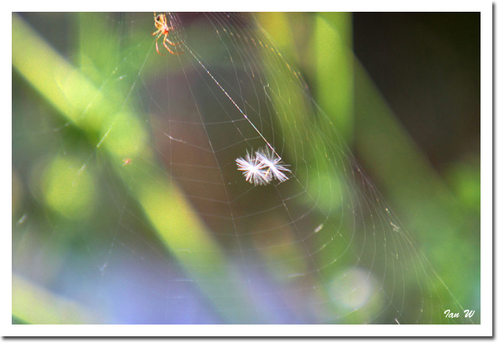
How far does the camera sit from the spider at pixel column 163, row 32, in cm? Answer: 9.6
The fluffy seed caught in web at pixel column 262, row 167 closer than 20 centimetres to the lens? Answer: Yes
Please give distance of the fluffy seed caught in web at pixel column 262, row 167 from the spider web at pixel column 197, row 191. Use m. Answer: 0.022
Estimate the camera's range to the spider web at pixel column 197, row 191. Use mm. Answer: 100
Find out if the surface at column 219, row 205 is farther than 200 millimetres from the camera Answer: No
